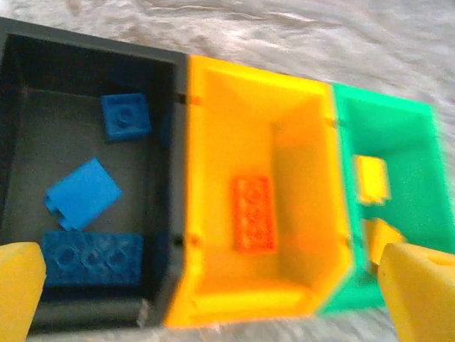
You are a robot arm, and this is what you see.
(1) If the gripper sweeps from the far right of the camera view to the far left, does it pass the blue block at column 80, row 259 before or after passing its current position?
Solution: After.
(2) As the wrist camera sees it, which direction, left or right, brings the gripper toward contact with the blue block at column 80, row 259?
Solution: Left.
